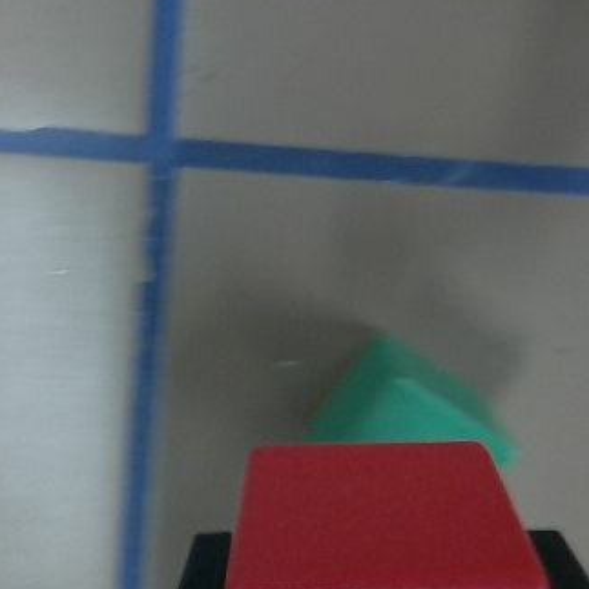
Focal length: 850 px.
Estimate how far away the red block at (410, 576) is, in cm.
12.4
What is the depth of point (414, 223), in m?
0.298
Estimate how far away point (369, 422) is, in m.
0.261
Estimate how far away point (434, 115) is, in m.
0.289
